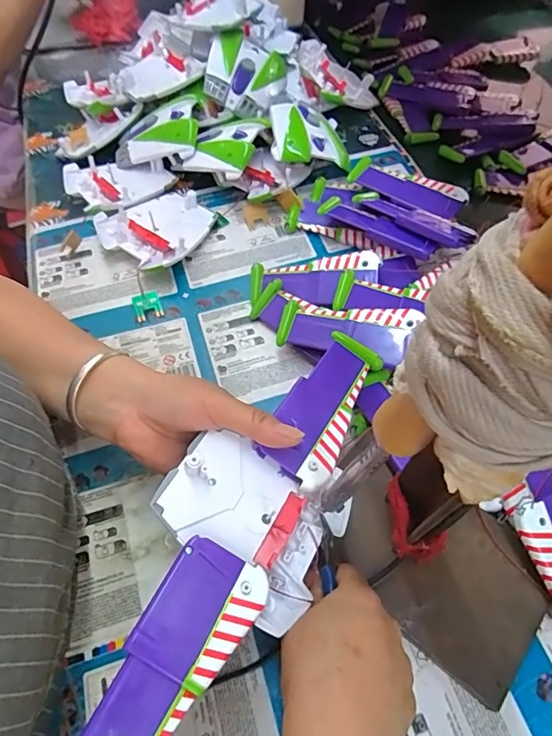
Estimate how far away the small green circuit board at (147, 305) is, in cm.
45.1
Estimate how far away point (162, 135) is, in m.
0.51
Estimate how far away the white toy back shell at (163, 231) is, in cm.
49.0
